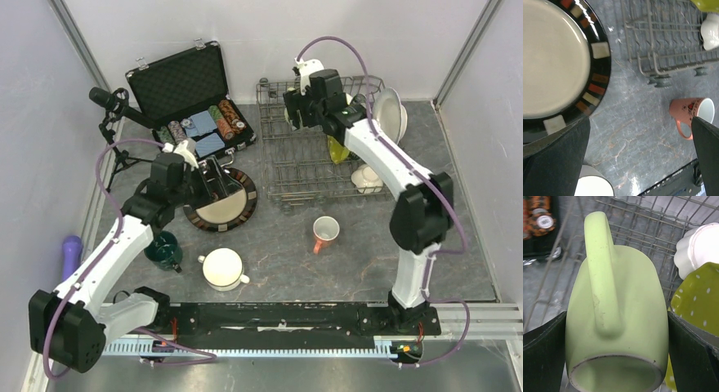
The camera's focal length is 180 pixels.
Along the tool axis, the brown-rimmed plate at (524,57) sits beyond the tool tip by 0.11 m.
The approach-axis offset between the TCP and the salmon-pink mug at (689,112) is 0.13 m.
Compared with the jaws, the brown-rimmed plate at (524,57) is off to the left.
